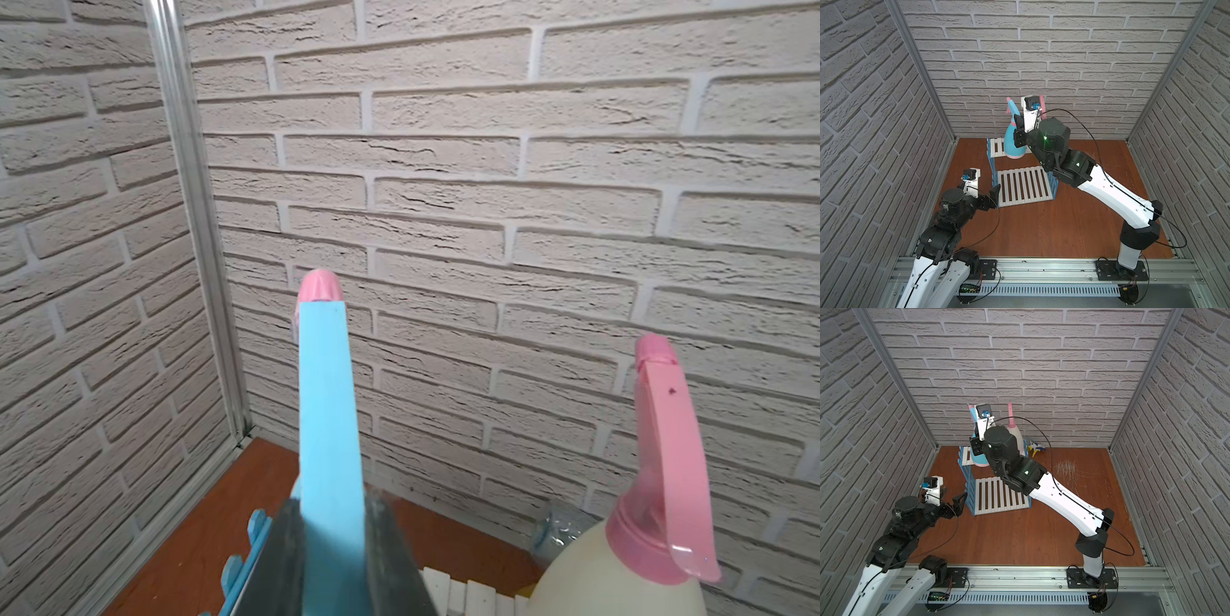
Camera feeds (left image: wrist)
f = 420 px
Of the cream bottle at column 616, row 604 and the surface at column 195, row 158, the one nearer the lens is the cream bottle at column 616, row 604.
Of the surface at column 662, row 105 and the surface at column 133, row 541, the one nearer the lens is the surface at column 662, row 105.
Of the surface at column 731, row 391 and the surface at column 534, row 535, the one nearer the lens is the surface at column 731, row 391.
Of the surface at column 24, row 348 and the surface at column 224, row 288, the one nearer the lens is the surface at column 24, row 348.
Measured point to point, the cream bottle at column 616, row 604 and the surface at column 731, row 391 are 386 mm apart.
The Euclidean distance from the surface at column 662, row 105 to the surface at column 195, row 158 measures 597 mm.
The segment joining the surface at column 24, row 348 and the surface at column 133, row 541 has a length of 375 mm.
